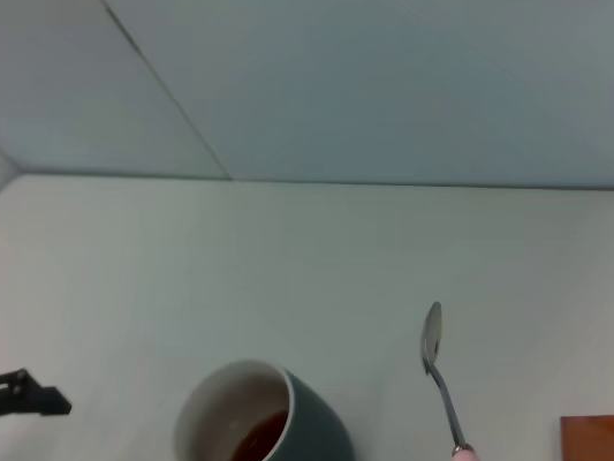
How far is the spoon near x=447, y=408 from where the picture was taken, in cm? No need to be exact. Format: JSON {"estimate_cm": 43}
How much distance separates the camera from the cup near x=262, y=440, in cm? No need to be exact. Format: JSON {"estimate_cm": 44}
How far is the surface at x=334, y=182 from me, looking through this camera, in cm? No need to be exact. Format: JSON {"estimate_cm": 63}
